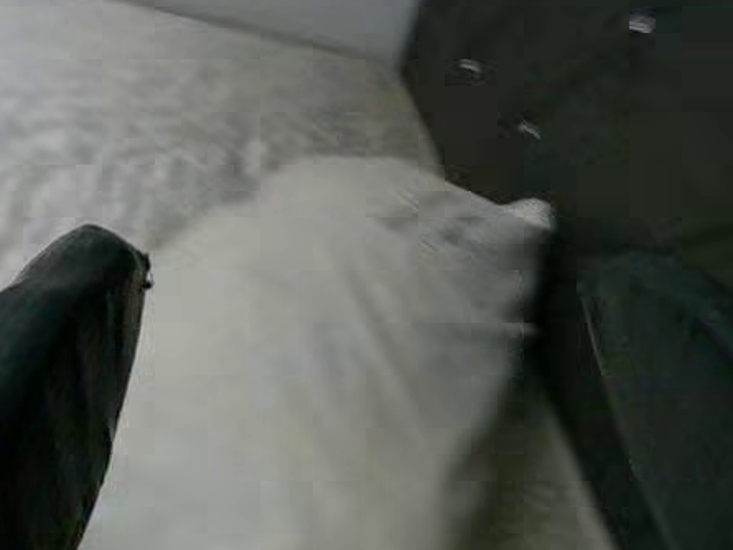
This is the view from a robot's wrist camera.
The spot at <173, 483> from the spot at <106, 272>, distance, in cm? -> 31.8 cm.
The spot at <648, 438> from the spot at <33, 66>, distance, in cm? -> 110.3 cm.
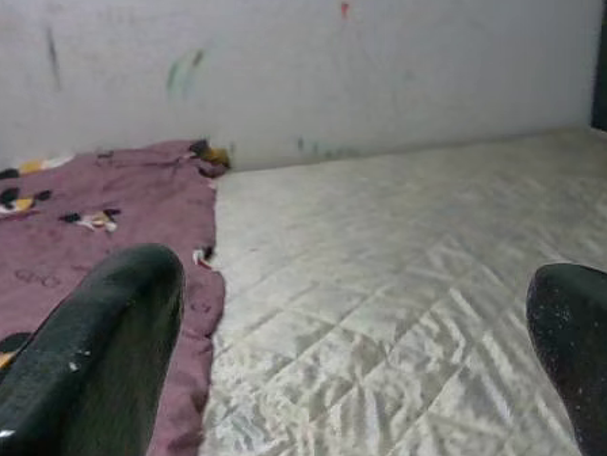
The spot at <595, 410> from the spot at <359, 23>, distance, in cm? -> 143.0 cm.
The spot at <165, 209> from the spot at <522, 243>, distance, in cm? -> 72.5 cm.
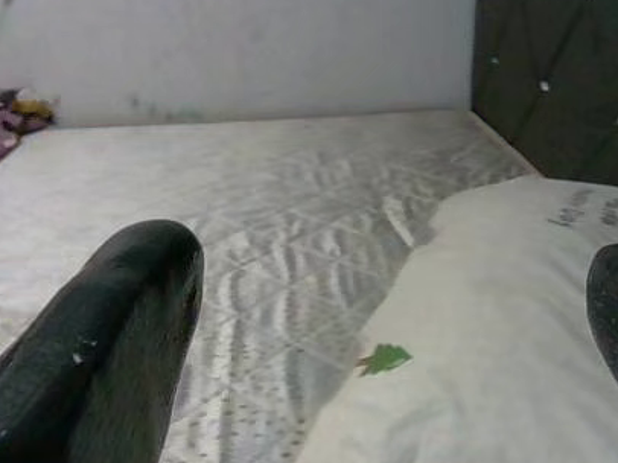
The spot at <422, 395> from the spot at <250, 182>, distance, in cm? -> 78.4 cm.
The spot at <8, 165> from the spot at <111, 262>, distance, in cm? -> 138.0 cm.
